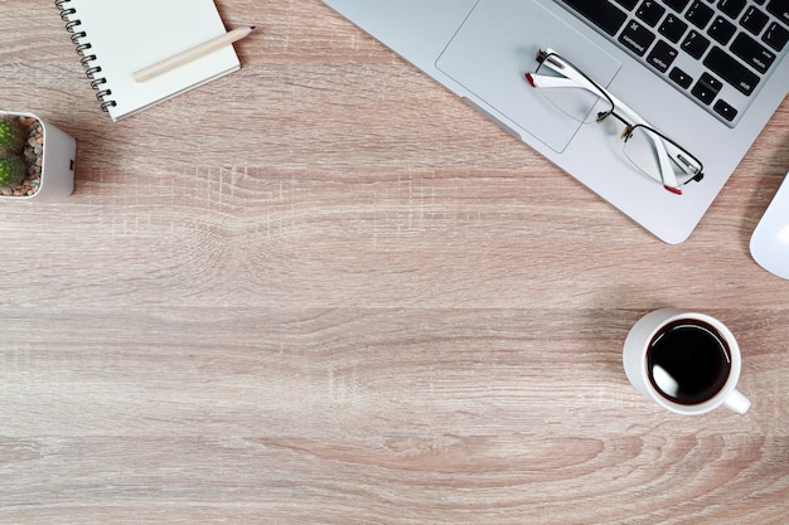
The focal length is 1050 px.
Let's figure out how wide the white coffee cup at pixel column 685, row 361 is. 9.7 cm.
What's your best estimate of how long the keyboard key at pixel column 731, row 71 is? 4.0 cm.
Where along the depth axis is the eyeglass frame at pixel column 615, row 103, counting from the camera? 73.9 cm.
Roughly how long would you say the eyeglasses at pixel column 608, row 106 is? 14.1 cm.
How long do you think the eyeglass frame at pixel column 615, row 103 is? 14.4 cm.
